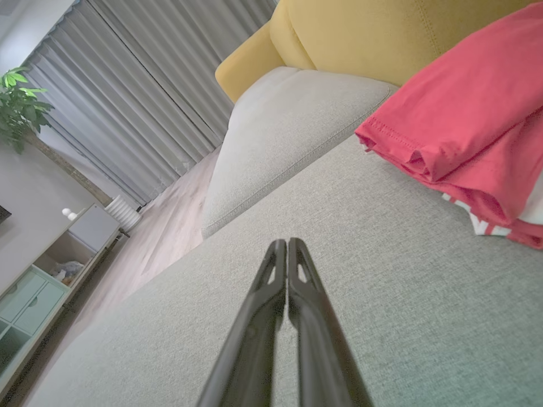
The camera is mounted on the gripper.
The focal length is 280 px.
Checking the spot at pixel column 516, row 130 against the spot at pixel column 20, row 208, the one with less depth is the spot at pixel column 516, row 130.
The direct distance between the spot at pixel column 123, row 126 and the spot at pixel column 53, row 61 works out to 0.94 metres.
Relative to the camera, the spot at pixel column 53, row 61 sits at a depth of 3.23 metres.
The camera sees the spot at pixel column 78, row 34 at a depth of 3.15 metres.
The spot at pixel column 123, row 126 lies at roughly 3.58 metres from the camera.
